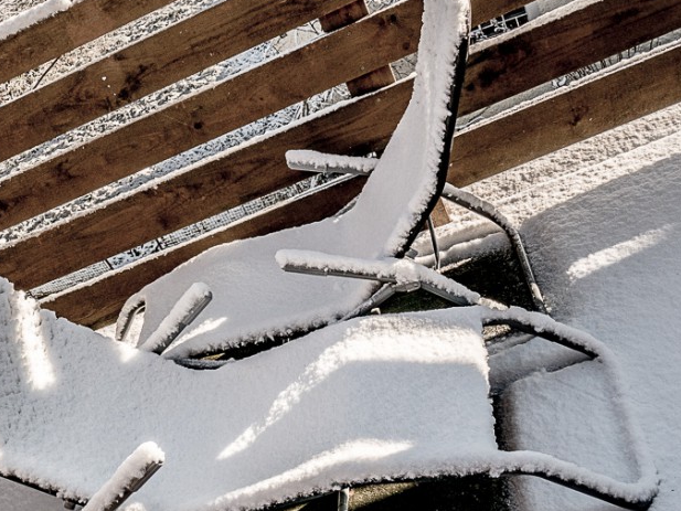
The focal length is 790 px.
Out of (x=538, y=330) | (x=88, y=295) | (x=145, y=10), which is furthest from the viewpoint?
(x=88, y=295)

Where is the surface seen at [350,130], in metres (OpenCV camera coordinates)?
(0.03, -0.46, 2.93)

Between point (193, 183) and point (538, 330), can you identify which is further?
point (193, 183)

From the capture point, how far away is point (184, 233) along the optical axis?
8.74m

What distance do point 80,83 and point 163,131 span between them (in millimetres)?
341

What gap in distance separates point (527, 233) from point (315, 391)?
1274mm

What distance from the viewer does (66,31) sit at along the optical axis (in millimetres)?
2630

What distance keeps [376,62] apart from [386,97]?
5.1 inches

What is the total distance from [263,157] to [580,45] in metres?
1.17

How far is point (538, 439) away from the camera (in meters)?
2.15

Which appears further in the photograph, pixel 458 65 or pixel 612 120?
pixel 612 120

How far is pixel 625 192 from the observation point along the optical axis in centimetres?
292

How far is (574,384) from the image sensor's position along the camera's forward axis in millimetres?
2279

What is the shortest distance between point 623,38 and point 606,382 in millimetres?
1285

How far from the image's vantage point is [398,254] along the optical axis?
2152 millimetres

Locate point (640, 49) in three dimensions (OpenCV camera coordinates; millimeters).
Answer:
(1894, -1314, 5361)

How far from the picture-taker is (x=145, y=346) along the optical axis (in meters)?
2.39

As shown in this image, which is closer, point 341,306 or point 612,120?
point 341,306

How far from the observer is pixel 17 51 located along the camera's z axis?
8.66ft

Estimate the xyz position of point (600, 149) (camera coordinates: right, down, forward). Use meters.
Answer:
(1.00, -0.41, 3.22)

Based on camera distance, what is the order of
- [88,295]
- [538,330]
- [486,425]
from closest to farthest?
[486,425] → [538,330] → [88,295]

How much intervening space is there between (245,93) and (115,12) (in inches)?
20.6

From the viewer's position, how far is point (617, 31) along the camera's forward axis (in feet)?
9.37
